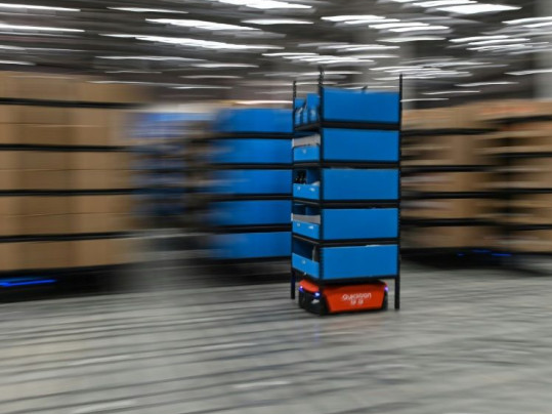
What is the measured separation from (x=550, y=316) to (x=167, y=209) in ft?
23.0

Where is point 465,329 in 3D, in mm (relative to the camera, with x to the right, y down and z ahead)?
(1546, 997, 4358)

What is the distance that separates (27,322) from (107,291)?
122 centimetres

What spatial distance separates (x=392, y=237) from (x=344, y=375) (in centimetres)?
189

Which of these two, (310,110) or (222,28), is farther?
(222,28)

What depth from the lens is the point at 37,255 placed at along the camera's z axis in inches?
221

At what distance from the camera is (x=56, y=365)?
12.1 ft

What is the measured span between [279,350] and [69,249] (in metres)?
2.91

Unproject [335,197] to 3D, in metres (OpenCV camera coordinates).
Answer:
(0.54, -0.09, 4.84)

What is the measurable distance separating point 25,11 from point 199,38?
4.64 m

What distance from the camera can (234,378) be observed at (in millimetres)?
3376

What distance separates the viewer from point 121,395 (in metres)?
3.17

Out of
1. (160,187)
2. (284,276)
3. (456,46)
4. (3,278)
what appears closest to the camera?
(3,278)

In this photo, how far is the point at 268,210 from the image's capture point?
6.47 m

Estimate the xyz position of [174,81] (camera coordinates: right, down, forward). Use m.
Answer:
(-4.14, -5.13, 21.97)

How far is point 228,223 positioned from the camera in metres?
6.32

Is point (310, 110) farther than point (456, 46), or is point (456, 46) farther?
point (456, 46)

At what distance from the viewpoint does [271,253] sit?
6.44 meters

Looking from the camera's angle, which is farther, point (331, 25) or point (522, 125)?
point (331, 25)

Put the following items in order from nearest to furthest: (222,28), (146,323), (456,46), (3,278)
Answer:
(146,323) → (3,278) → (222,28) → (456,46)

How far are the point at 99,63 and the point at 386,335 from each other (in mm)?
17569

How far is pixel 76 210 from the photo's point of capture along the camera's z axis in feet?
18.8

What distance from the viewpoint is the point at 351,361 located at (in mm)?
3655
